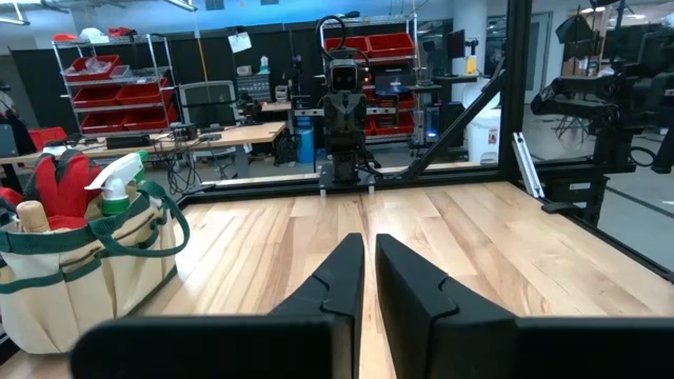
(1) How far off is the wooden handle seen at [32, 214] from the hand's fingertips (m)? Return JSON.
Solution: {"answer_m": 0.361}
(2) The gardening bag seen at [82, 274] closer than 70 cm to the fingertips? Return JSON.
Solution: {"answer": true}
